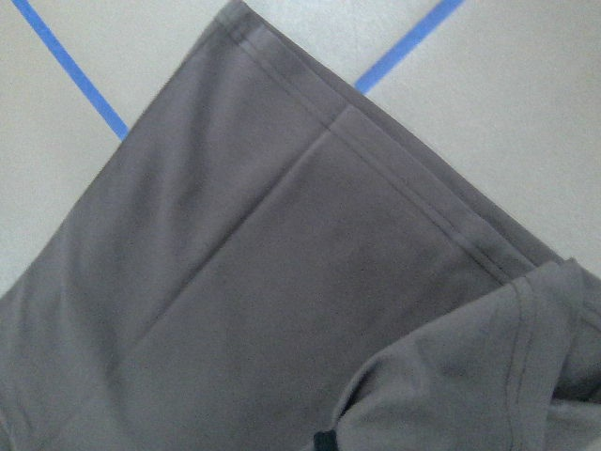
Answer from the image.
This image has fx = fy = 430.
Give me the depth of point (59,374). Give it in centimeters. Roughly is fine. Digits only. 30
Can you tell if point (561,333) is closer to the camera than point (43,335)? yes
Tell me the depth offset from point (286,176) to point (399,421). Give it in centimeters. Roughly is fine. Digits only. -7
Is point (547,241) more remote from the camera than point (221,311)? no
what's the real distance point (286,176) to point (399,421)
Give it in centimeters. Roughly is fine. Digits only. 15
